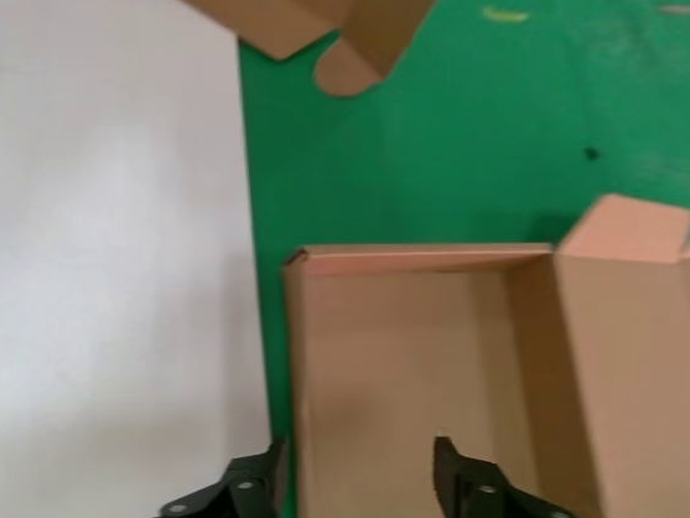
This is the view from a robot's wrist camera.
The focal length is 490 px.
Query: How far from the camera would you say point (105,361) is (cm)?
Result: It's about 25.7 centimeters away.
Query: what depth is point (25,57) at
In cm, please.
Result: 28.5 centimeters from the camera.
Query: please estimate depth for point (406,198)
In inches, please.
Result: About 14.0 inches.
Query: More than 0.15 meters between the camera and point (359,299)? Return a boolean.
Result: true
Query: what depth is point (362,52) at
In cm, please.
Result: Estimated at 35.3 centimeters.
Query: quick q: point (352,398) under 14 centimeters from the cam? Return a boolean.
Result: false
